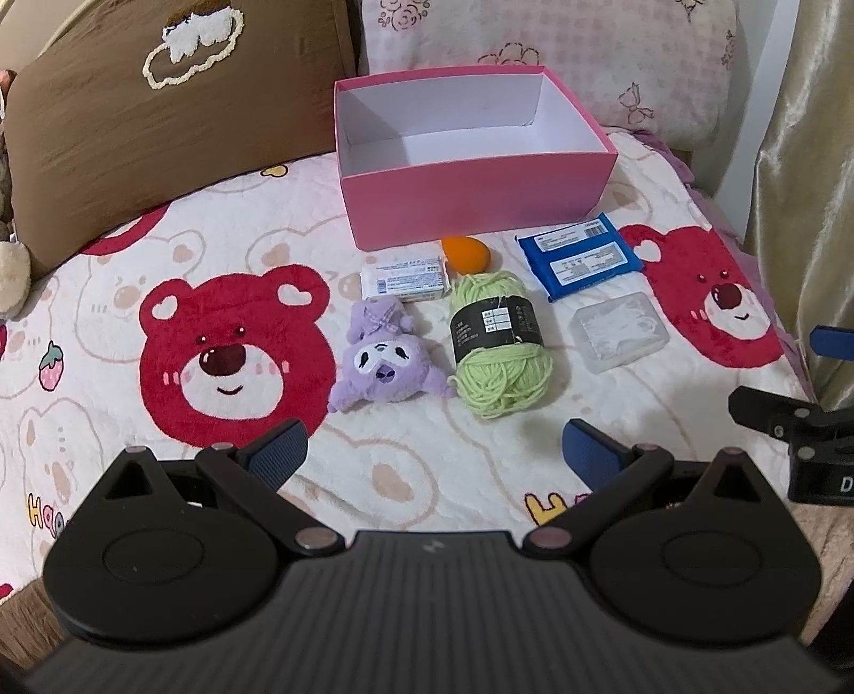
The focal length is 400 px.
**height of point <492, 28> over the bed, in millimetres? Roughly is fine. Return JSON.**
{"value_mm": 150}

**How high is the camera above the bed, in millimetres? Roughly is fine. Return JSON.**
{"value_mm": 330}

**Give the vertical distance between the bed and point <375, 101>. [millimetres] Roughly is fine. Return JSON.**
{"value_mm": 65}

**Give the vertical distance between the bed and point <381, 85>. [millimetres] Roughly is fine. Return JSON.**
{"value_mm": 89}

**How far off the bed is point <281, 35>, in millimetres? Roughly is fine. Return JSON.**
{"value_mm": 181}

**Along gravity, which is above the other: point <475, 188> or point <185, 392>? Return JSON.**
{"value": "point <475, 188>"}

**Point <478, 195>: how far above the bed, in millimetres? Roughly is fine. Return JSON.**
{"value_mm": 56}

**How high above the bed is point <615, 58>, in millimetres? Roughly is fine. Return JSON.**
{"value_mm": 122}

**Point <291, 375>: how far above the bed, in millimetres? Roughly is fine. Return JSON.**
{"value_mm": 0}

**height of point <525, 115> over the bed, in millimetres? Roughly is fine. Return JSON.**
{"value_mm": 19}

